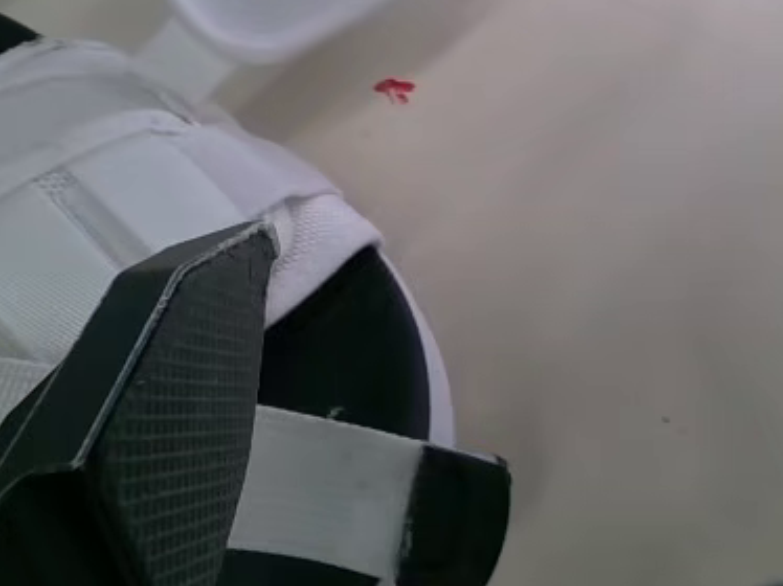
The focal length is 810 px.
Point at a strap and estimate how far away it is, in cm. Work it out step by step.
Location: (409, 511)
Edge pixels: (357, 570), (389, 433)
Span in the image = √((389 - 357)² + (570 - 433)²) = 141 px
True span ≈ 2.2 cm
Depth = focal length · true span / span in the image = 810 · 2.2 / 141 = 12.6 cm
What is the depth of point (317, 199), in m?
0.17
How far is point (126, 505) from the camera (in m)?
0.06
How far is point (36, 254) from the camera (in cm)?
14.0
